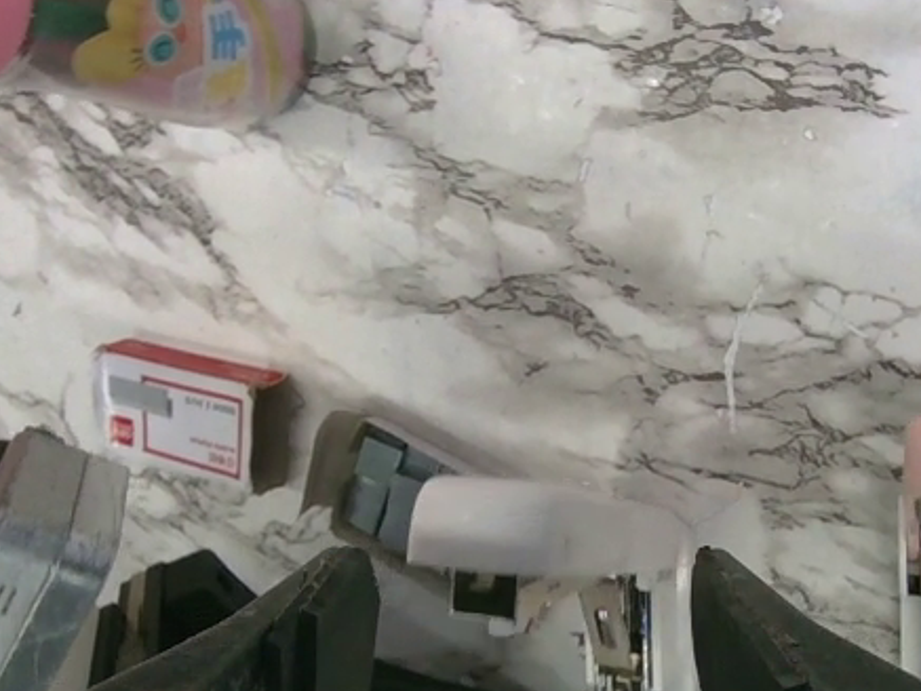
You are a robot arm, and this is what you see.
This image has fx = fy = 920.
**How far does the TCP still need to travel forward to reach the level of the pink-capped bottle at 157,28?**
0.131 meters

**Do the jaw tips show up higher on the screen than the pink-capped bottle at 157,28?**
No

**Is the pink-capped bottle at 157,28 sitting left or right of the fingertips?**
Left

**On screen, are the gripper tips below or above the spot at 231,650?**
Above

